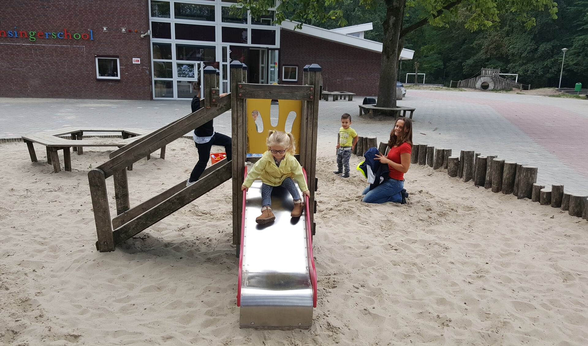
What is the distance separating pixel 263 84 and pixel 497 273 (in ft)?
9.38

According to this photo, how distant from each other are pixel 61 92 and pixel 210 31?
8085mm

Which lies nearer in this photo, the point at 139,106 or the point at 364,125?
the point at 364,125

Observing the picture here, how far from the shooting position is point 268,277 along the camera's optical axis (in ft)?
10.7

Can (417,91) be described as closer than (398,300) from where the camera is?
No

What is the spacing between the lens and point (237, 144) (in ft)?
13.4

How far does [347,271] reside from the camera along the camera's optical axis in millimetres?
4145

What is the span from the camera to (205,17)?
2180 cm

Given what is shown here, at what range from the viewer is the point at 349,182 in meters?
7.19

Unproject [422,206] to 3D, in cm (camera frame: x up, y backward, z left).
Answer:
(-47, -602, -182)

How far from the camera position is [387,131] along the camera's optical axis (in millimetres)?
12570

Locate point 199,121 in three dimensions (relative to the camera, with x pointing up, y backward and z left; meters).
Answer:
(0.50, -4.07, 0.90)

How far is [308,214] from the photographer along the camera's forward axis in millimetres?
3859

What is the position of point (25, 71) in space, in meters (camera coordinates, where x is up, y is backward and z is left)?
(4.96, -20.75, 13.15)

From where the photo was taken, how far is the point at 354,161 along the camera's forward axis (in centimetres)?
871

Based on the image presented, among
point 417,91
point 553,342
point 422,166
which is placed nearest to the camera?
point 553,342

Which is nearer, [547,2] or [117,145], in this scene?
[117,145]

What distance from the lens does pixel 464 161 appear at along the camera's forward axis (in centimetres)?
711

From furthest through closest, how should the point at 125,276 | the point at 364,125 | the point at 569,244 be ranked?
the point at 364,125 > the point at 569,244 > the point at 125,276

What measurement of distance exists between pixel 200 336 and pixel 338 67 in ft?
88.5

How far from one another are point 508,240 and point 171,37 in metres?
20.2

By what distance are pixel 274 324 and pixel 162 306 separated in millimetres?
983

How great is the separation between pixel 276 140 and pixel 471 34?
56.8m
